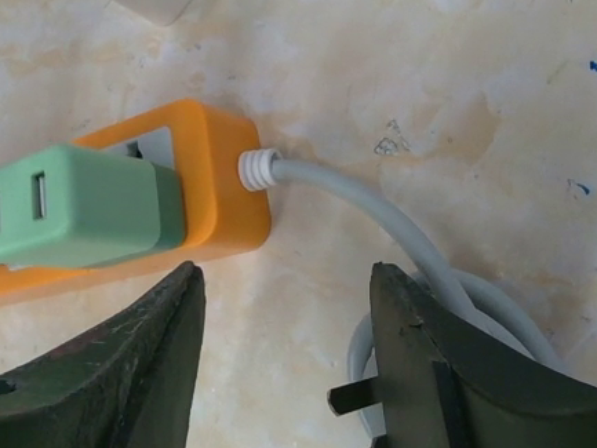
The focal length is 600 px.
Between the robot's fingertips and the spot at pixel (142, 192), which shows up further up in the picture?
the spot at pixel (142, 192)

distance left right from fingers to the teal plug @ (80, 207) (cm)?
5.2 cm left

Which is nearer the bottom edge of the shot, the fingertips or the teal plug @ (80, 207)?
the fingertips

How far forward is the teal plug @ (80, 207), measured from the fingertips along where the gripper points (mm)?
approximately 12 mm

